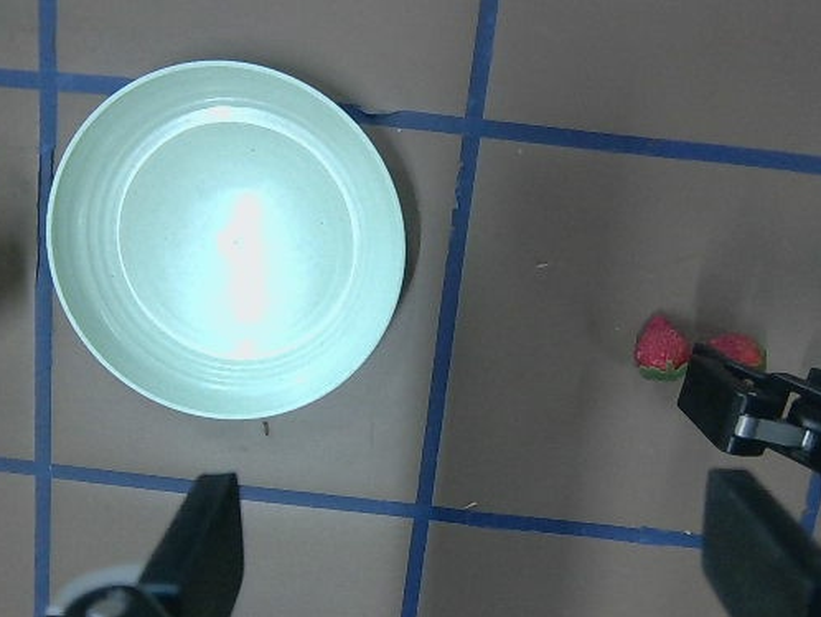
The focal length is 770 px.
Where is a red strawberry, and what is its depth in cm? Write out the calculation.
Position in the image: (663, 352)
Opposite edges: (649, 378), (675, 327)
Apparent size = sqrt((675 - 649)^2 + (378 - 327)^2) = 57 px
Actual size ≈ 3.3 cm
Distance from the camera = focal length * actual size / apparent size = 770 * 3.3 / 57 = 44.6 cm
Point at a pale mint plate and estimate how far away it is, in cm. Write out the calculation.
Position in the image: (228, 236)
Opposite edges: (96, 111), (355, 370)
Apparent size = sqrt((355 - 96)^2 + (370 - 111)^2) = 366 px
Actual size ≈ 19.8 cm
Distance from the camera = focal length * actual size / apparent size = 770 * 19.8 / 366 = 41.7 cm
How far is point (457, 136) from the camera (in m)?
0.43
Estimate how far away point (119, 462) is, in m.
0.48
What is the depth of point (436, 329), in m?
0.46
